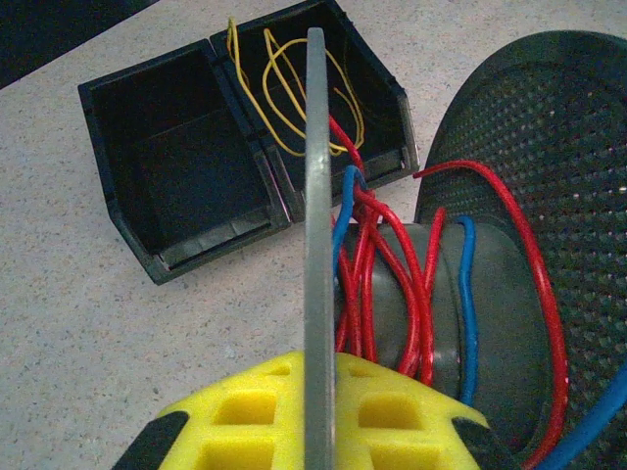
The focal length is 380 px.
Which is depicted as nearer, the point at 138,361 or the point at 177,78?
the point at 138,361

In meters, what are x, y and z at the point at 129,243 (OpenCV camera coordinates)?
(-0.136, 0.007, 0.281)

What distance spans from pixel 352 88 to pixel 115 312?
298 millimetres

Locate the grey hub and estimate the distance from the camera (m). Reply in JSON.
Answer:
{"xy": [446, 294], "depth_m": 0.104}

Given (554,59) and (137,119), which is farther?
(137,119)

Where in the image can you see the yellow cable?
[294, 98]

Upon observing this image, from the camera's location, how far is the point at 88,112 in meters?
0.312

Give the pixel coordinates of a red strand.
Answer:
(343, 138)

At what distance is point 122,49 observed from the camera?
1.489 ft

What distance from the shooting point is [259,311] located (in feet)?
1.039

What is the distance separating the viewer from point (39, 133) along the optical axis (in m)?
0.410

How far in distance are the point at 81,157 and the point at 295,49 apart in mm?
245

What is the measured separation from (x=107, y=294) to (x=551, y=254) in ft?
1.112

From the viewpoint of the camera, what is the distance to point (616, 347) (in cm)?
8.0

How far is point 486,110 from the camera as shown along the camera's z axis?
0.427 feet

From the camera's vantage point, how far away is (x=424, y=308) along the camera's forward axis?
93 mm

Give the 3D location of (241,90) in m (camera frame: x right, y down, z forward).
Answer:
(-0.058, -0.117, 0.309)

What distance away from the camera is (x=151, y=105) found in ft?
1.181

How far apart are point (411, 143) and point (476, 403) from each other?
251mm

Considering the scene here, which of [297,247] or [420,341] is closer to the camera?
[420,341]
